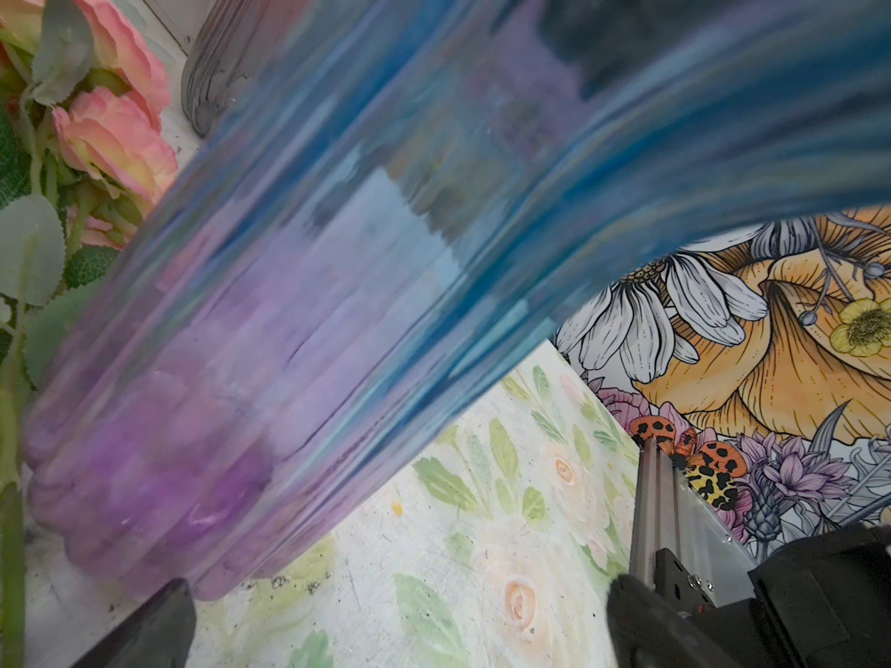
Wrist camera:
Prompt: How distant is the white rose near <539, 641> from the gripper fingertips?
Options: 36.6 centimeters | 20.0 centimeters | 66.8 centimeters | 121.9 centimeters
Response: 20.0 centimeters

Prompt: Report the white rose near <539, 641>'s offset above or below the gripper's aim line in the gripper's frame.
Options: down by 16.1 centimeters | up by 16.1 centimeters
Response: down by 16.1 centimeters

